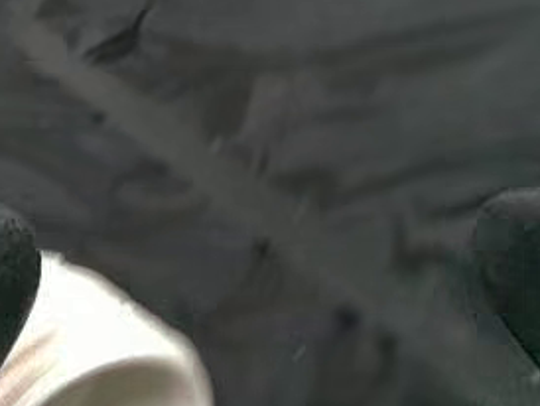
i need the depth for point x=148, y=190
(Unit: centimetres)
19.6 centimetres
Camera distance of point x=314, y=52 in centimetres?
24.2 centimetres
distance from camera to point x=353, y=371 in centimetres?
14.4 centimetres
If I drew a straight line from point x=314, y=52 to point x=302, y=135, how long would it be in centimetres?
4.3 centimetres
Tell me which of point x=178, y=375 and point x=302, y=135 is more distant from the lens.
point x=302, y=135
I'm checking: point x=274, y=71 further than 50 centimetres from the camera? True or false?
false
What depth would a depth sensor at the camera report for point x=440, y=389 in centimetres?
14.1 centimetres
